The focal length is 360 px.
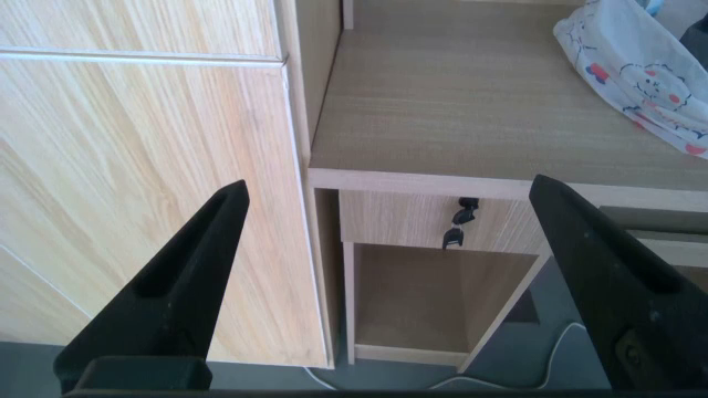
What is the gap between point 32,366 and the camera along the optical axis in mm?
967

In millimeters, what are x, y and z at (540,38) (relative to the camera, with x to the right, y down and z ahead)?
(301, -265, 575)

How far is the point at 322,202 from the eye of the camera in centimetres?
45.3

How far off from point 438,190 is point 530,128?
145mm

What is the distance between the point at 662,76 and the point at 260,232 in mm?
480

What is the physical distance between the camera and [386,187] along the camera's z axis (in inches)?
14.87

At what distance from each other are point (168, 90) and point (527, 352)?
1012 millimetres

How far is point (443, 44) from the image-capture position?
555 mm

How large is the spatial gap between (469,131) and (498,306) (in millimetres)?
392

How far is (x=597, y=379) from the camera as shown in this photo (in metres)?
0.916

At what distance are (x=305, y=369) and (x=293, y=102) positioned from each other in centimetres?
78.8

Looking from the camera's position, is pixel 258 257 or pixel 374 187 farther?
pixel 258 257

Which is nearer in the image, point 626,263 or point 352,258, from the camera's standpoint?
point 626,263

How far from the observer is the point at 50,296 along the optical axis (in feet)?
2.282

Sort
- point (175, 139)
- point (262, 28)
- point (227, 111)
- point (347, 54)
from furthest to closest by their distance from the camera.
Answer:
point (347, 54) > point (175, 139) > point (227, 111) > point (262, 28)

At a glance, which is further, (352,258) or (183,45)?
(352,258)

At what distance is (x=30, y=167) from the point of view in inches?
15.95

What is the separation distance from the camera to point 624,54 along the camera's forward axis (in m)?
0.411

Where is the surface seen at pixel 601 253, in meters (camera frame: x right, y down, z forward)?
(0.064, 0.012, 0.092)

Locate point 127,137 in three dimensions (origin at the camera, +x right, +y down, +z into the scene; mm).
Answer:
(-220, -67, 360)

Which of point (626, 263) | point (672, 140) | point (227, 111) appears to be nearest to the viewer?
point (626, 263)

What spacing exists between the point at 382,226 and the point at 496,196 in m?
0.141

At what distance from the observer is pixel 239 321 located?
686 mm
